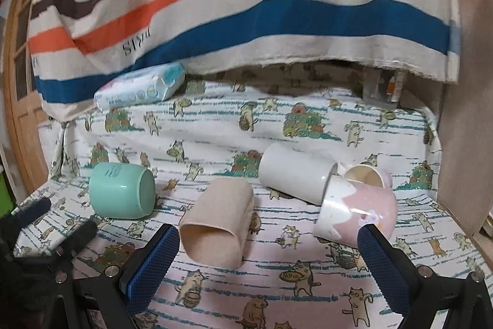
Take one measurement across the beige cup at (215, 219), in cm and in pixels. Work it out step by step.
Real size: about 7.6 cm
Edge pixels: (185, 212), (249, 228)
Apparent size = sqrt((249 - 185)^2 + (228 - 212)^2) = 66 px
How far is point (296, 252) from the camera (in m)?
0.254
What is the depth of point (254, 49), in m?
0.320
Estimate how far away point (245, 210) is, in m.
0.252
